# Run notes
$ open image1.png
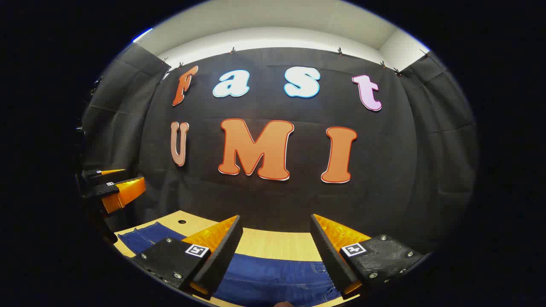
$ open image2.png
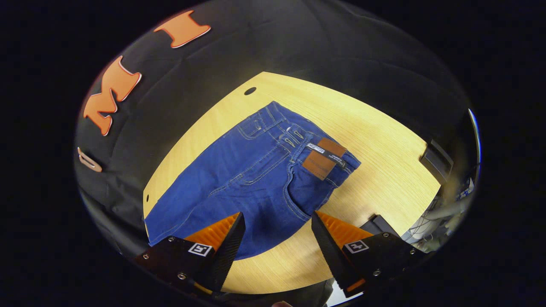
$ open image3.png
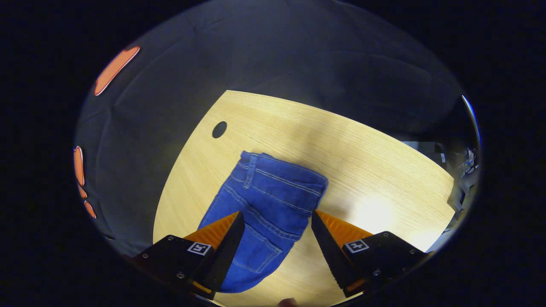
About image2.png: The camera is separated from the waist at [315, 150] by 18.8 cm.
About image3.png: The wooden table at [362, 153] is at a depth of 18.3 cm.
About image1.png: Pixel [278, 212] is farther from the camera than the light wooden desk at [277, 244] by 12.4 cm.
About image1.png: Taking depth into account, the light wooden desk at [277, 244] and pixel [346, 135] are 72.3 cm apart.
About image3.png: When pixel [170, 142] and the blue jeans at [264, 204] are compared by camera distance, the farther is pixel [170, 142].
